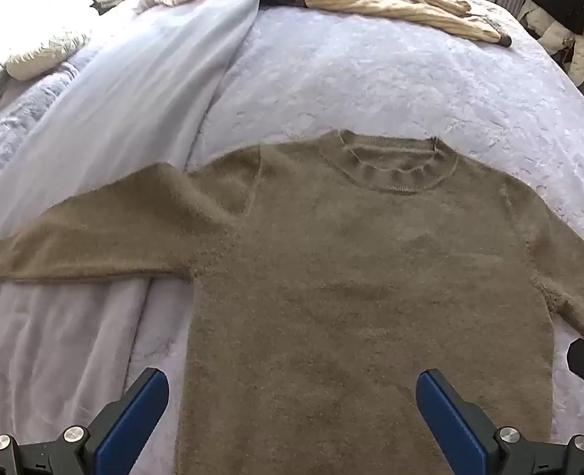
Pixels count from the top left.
point [221, 381] depth from viewpoint ... 10 in
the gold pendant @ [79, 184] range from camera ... Not in view
sensor-to-lavender bed @ [386, 79] distance ... 17 in
depth to point [183, 415] ... 9 in
